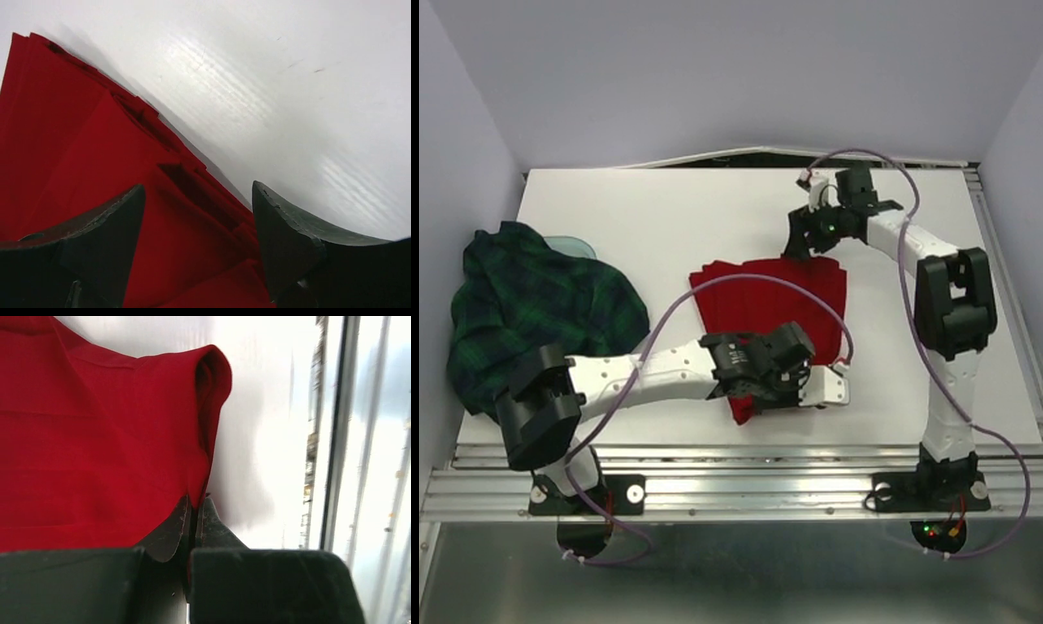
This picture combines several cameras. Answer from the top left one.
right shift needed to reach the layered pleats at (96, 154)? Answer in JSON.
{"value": false}
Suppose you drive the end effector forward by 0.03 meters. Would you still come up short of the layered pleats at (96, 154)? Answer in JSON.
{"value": true}
